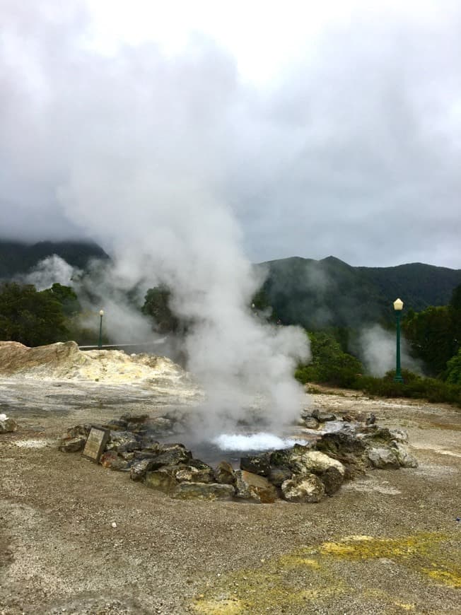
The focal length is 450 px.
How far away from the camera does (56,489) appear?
21.2 ft

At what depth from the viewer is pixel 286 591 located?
391 centimetres

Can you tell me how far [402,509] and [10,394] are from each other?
15.2 m

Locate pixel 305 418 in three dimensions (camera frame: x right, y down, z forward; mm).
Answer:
(2250, 3307, 13359)

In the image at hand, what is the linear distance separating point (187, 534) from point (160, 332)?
24.3 meters

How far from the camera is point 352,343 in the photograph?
34688 millimetres

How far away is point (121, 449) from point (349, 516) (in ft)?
14.6

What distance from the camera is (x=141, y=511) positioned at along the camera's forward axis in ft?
19.0

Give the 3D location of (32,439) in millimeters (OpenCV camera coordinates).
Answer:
(-4267, 2837, 9617)

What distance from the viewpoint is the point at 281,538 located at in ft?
16.7

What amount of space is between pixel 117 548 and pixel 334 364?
67.3ft

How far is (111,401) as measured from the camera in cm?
1675

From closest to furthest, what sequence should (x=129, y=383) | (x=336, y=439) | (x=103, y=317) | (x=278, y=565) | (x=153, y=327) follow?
(x=278, y=565) < (x=336, y=439) < (x=129, y=383) < (x=153, y=327) < (x=103, y=317)

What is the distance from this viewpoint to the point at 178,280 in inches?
544

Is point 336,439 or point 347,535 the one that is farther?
point 336,439

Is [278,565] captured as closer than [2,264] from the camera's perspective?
Yes

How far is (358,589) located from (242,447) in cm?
627

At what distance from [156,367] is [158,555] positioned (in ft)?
70.7

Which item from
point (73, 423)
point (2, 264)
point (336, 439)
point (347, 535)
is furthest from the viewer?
point (2, 264)

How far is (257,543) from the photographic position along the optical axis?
4914mm

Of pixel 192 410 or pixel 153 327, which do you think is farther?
pixel 153 327

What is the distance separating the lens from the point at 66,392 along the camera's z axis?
18.2 meters

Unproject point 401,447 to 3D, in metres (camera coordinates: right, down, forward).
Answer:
(3.36, 2.75, 8.80)
